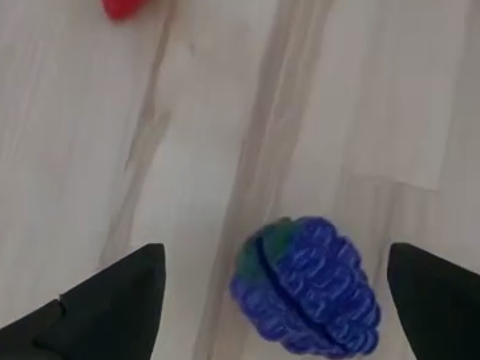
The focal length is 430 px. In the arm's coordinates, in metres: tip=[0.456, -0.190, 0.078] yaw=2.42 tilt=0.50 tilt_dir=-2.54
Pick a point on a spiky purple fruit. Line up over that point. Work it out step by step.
Spiky purple fruit: at (306, 288)
Where the gripper would land: (254, 262)
Gap right in the picture ≈ 0.017 m
Gap up in the picture ≈ -0.009 m
Picture right, in the arm's axes = (cos(yaw), sin(yaw)) = (cos(2.42), sin(2.42)) = (-0.751, 0.661)
Picture up, in the arm's axes = (-sin(yaw), cos(yaw)) = (-0.661, -0.751)
Move = gap right · picture right + gap up · picture up = 0.017 · (-0.751, 0.661) + (-0.009) · (-0.661, -0.751) = (-0.007, 0.018) m
New position = tip + move = (0.456, -0.190) + (-0.007, 0.018) = (0.449, -0.172) m
Distance to move = √((-0.007)² + 0.018²) = 0.019 m
Already lined up (within 0.02 m)? 0.019 < 0.02, so yes
